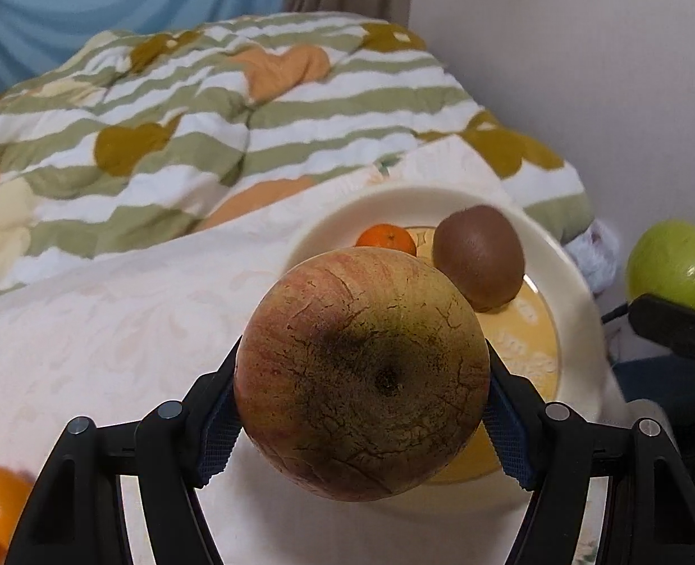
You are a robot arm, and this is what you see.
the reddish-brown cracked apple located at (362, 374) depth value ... 6.8 centimeters
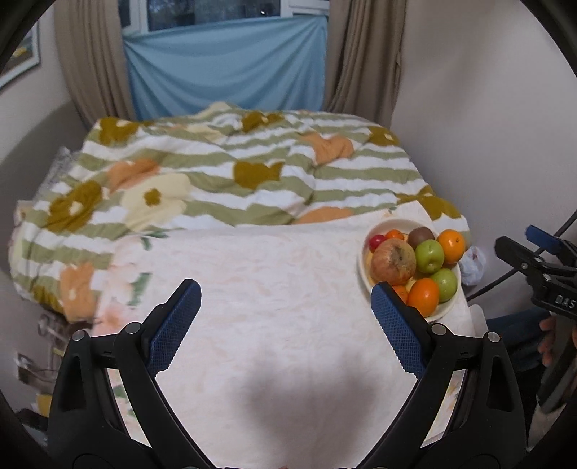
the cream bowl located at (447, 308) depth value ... 25.7 centimeters
